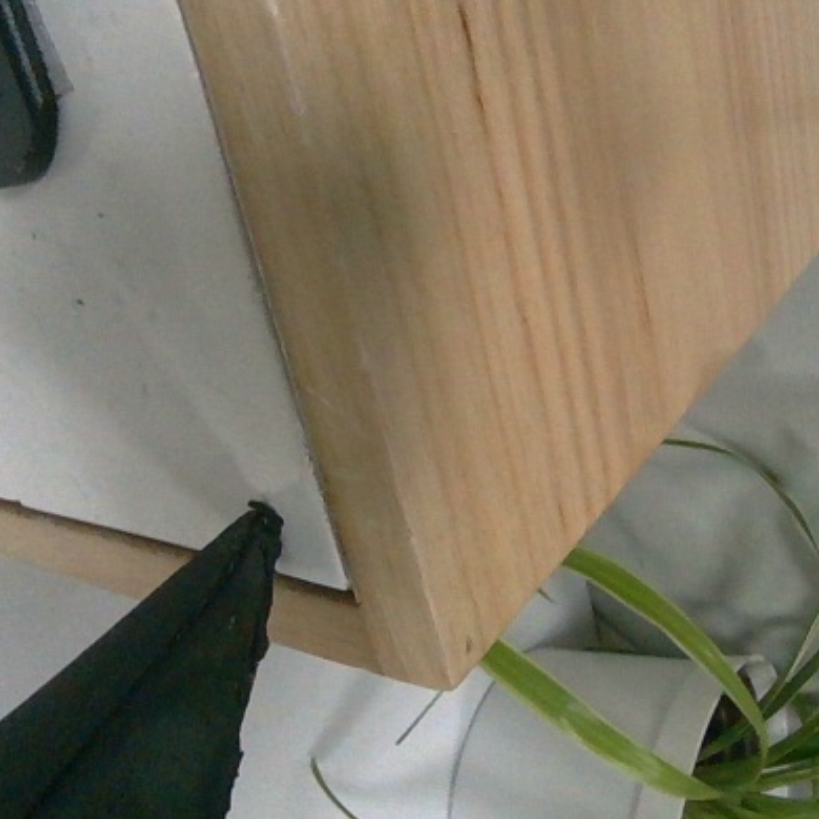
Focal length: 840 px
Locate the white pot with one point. (727, 704)
